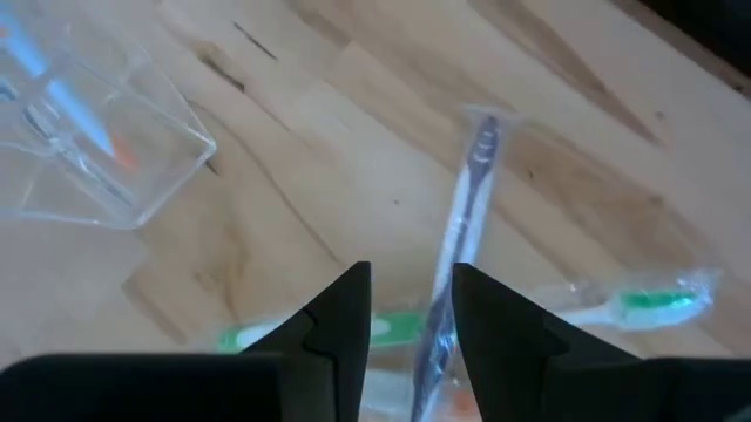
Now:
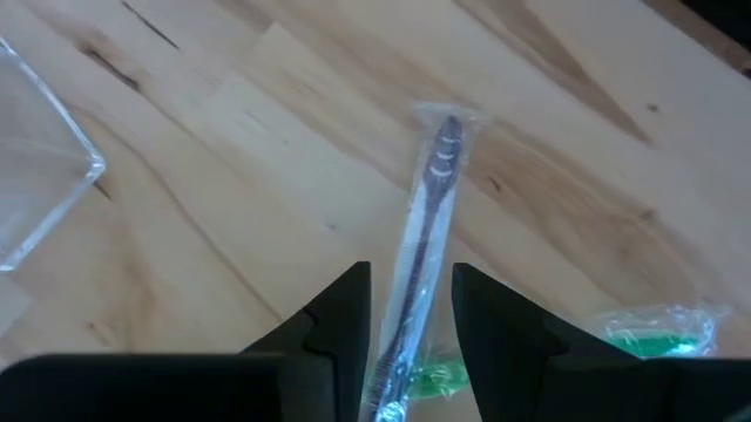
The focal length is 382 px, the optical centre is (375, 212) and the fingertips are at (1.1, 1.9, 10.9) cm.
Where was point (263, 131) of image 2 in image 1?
[342, 125]
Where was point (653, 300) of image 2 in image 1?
[659, 268]
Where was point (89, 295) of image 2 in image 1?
[198, 252]
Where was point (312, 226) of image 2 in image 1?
[380, 202]
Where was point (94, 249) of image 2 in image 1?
[203, 214]
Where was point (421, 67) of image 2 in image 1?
[468, 77]
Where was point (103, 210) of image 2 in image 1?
[212, 184]
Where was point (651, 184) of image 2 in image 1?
[660, 176]
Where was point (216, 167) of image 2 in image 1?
[304, 153]
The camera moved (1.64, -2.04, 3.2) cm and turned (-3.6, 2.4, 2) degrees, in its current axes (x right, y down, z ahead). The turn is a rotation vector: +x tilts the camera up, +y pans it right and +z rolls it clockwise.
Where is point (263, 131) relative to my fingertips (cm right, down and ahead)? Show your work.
In image 1: (342, 125)
Lens distortion: small
Corrected for the turn = (342, 125) rotated by (3.6, -2.4, -2) degrees = (322, 100)
Shift in x = 322 - 263 = 59 px
Pixels from centre = 322 - 375 = -53 px
Depth = (focal length * move right - pixels from centre * move ahead) / shift = (382 * 1.64 - (-53) * 3.2) / 59 = (626.48 - (-169.6)) / 59 = 796.08 / 59 = 13.5 cm
Right of the camera = (x - centre x) * depth / focal length = (263 - 375) * 13.5 / 382 = -4.0 cm
Down from the camera = (y - centre y) * depth / focal length = (131 - 212) * 13.5 / 382 = -2.9 cm
Offset = (right, down, depth) - fingertips = (-4.0, -2.9, 13.5) - (1.1, 1.9, 10.9) = (-5.1, -4.8, 2.6) cm
Between the fingers? no
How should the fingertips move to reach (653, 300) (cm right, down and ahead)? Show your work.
In image 1: (659, 268)
Lens distortion: small
Corrected for the turn = (659, 268) rotated by (3.6, -2.4, -2) degrees = (635, 233)
Shift in y = 233 - 300 = -67 px
Pixels from centre = 233 - 212 = 21 px
Depth = (focal length * move down - pixels from centre * move ahead) / shift = (382 * (-2.04) - 21 * 3.2) / (-67) = (-779.28 - 67.2) / (-67) = -846.48 / (-67) = 12.6 cm
Right of the camera = (x - centre x) * depth / focal length = (653 - 375) * 12.6 / 382 = 9.2 cm
Down from the camera = (y - centre y) * depth / focal length = (300 - 212) * 12.6 / 382 = 2.9 cm
Offset = (right, down, depth) - fingertips = (9.2, 2.9, 12.6) - (1.1, 1.9, 10.9) = (8.1, 1.0, 1.7) cm
Between the fingers? no
